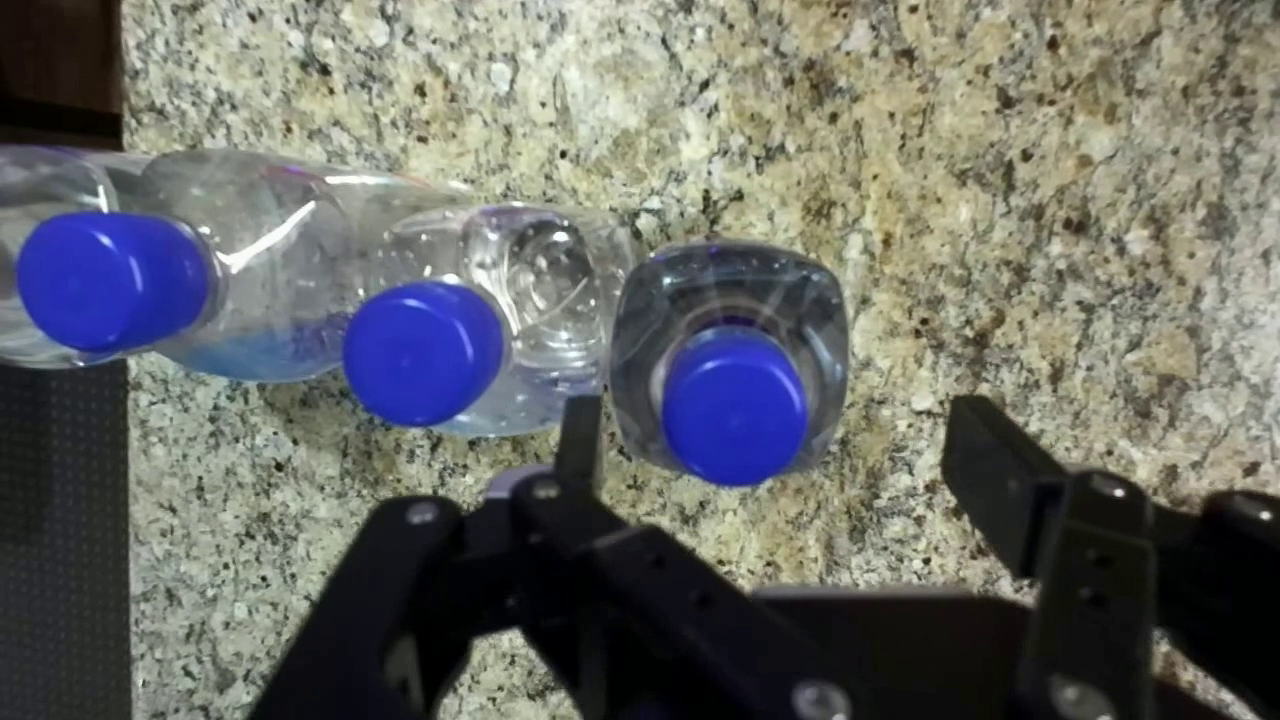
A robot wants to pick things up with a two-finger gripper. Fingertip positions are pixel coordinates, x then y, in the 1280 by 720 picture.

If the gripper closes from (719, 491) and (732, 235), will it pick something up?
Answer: Yes

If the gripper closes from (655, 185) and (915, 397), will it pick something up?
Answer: No

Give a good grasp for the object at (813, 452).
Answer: [[551, 313], [889, 436]]

